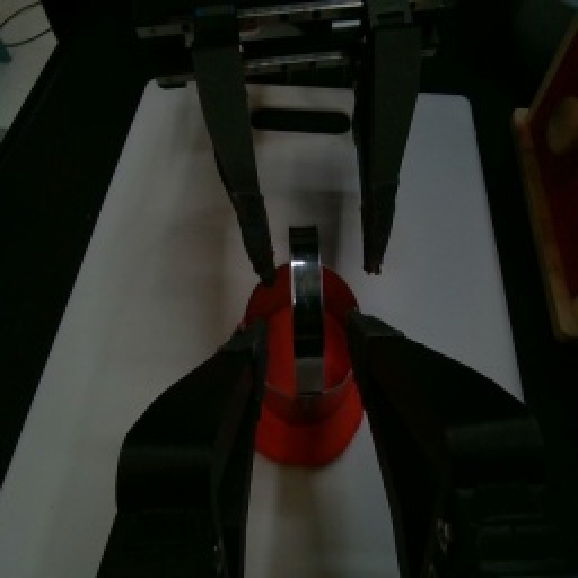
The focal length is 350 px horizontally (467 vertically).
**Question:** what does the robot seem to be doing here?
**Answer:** Gripping or handling a red object

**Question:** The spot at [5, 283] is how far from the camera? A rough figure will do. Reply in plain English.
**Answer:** The estimated depth of the spot at [5, 283] from the camera is 235 millimetres.

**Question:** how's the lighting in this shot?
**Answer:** It's quite dim, with the dark gripper parts hard to make out against the background.

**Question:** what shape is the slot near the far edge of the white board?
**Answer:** It's a long, narrow slot with rounded ends.

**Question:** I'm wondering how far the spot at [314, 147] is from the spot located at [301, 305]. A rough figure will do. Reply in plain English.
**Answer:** The spot at [314, 147] lies at a distance from the spot located at [301, 305] of about 163 millimetres.

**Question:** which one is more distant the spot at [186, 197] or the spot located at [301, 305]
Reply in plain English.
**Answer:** Comparing how far the spot at [186, 197] and the spot located at [301, 305] are from the camera, the farther is the spot at [186, 197].

